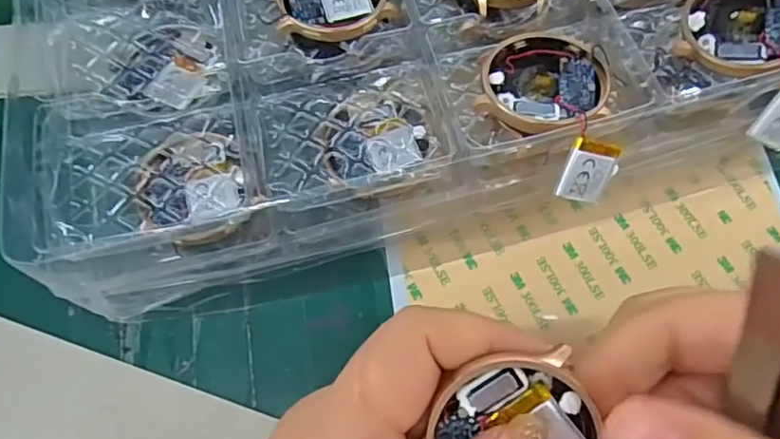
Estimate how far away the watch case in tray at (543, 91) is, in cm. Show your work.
Edges: (481, 84), (611, 84)
Physical span ≈ 4.7 cm
Span in pixels = 611 − 481 = 130 px
Focal length ≈ 570 px
Distance = focal length × physical span / span in pixels = 570 × 4.7 / 130 = 20.6 cm
